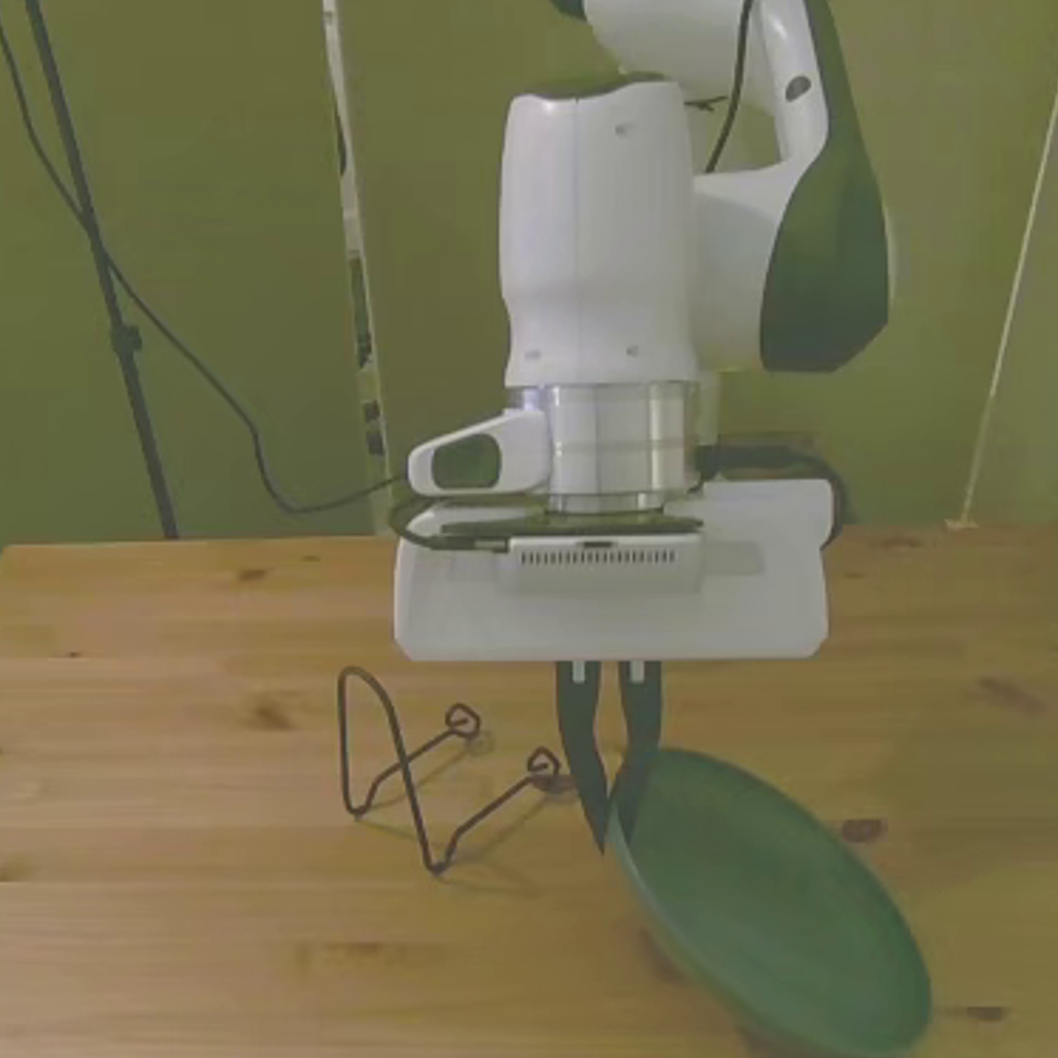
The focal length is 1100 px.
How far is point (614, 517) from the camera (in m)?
0.476
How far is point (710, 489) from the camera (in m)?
0.485
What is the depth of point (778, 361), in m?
0.536
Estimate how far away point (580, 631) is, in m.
0.501
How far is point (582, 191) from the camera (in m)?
0.439
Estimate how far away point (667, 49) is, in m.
0.631
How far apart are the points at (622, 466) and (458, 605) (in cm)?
10.2
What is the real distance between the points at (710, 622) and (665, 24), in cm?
35.8
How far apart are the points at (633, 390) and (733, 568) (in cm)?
9.3
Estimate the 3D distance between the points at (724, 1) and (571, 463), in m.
0.310
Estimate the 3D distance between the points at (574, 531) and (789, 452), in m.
0.101
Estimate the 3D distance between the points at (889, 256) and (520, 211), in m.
0.176
